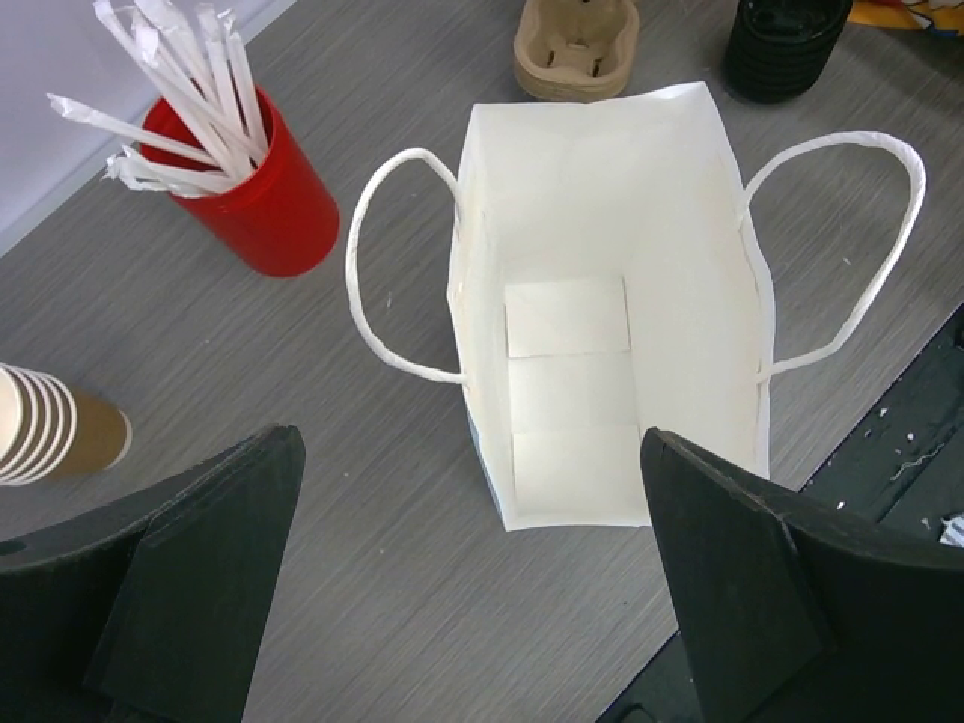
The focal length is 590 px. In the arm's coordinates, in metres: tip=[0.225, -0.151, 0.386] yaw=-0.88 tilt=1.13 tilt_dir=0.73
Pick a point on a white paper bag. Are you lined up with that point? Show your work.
White paper bag: at (603, 226)
Where the gripper would land if it went straight down: (495, 472)
Error right in the picture: about 0.070 m
Error up in the picture: about 0.179 m
Picture right, in the arm's axes = (cos(yaw), sin(yaw)) = (cos(-0.88), sin(-0.88)) = (0.637, -0.771)
Picture up, in the arm's axes = (-sin(yaw), cos(yaw)) = (0.771, 0.637)
Move = error right * picture right + error up * picture up = 0.070 * (0.637, -0.771) + 0.179 * (0.771, 0.637) = (0.183, 0.060) m
Target = tip + move = (0.225, -0.151) + (0.183, 0.060) = (0.408, -0.091) m
Distance to move = sqrt(0.183^2 + 0.060^2) = 0.193 m
Lined up (within 0.02 m)? 0.193 >= 0.02, so no
